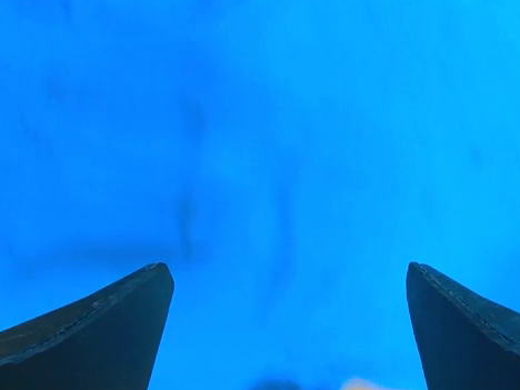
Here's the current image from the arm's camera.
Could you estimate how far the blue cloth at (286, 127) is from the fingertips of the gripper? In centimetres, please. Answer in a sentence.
The gap from the gripper tips to the blue cloth at (286, 127) is around 8.9 cm.

